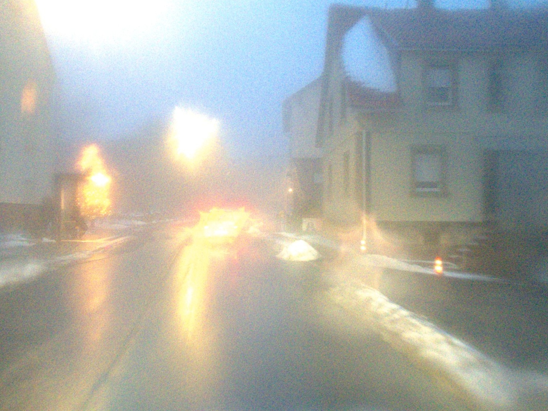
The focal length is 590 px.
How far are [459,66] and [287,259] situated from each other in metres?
8.57

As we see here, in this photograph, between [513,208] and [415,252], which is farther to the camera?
[415,252]

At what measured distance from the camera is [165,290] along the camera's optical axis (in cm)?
1094

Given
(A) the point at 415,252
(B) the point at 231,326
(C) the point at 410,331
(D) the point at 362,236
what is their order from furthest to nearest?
(A) the point at 415,252, (D) the point at 362,236, (B) the point at 231,326, (C) the point at 410,331

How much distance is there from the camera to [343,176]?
2313cm

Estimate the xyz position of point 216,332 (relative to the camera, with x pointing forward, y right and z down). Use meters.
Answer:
(7.22, -0.71, 1.48)

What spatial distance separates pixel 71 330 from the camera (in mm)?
7358

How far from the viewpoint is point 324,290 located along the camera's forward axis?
10939mm

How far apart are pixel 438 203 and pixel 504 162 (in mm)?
2428

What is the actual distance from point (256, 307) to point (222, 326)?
4.34 ft

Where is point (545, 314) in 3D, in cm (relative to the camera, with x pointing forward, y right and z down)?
(885, 403, 155)

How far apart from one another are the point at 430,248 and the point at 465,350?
1408 centimetres

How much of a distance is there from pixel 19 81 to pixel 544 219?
20979mm

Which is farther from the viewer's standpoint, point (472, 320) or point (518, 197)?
point (518, 197)

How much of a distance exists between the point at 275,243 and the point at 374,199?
238 inches

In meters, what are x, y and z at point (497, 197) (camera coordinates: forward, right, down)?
(19.29, 7.23, -0.26)

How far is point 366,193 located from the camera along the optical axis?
19392 millimetres

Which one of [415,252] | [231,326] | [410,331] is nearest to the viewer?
[410,331]

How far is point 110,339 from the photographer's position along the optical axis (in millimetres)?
6899

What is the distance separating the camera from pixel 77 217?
24242 millimetres

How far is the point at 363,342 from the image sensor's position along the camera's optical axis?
6741 mm

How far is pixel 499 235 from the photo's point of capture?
18.6 metres

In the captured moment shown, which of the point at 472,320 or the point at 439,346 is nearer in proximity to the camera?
the point at 439,346
